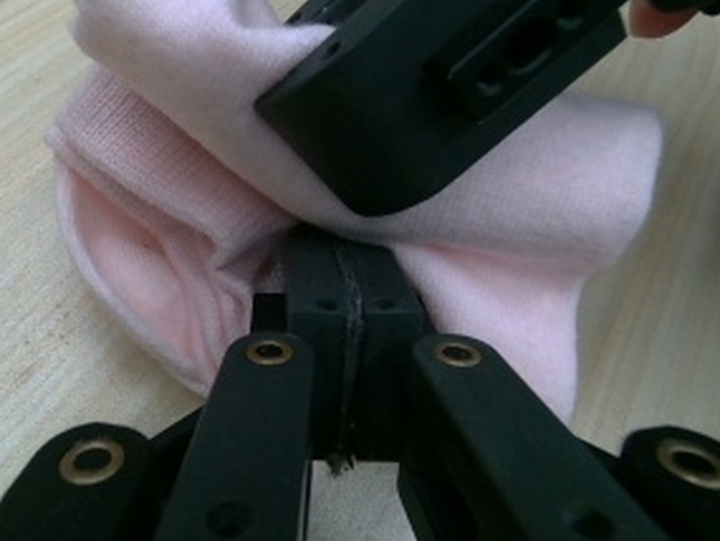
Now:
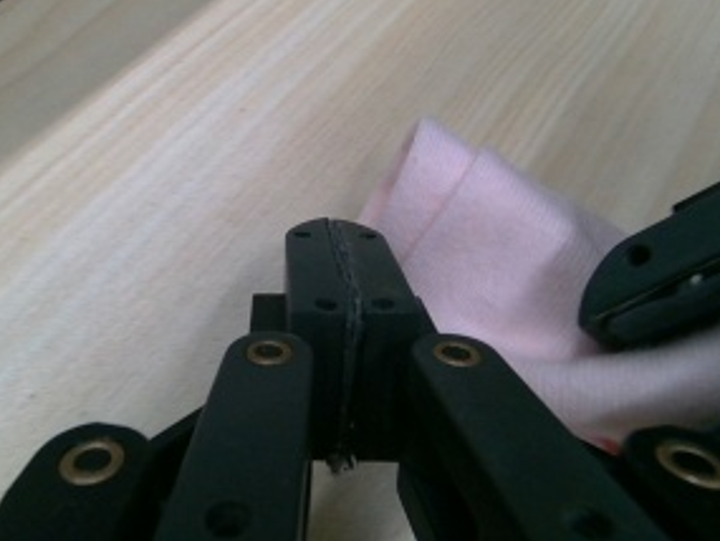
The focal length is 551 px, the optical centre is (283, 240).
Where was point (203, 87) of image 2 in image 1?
[1, 59]
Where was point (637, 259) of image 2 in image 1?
moved
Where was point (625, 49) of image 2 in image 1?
hidden
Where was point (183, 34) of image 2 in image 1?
out of view
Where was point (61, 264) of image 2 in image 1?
out of view
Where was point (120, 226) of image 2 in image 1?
out of view
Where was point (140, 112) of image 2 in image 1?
out of view
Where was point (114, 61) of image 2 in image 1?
out of view
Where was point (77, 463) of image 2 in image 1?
on the gripper
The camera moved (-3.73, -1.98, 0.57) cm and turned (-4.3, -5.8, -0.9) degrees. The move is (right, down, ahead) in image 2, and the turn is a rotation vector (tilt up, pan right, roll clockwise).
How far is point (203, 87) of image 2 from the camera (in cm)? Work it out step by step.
Same point in image 1: (1, 59)
Lens distortion: small
Corrected for the turn = (1, 59) rotated by (4.3, 5.8, 0.9) degrees = (65, 17)
Disparity in x = 65 - 203 = -138 px
Pixels from centre = 65 - 283 = -218 px
Depth = (focal length * move right - pixels from centre * move ahead) / disparity = (551 * (-3.73) - (-218) * 0.57) / (-138) = (-2055.23 - (-124.26)) / (-138) = -1930.97 / (-138) = 14.0 cm
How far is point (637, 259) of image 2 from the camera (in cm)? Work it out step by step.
Same point in image 1: it moved, so can't triangulate
Depth by eye ~ 8.0 cm
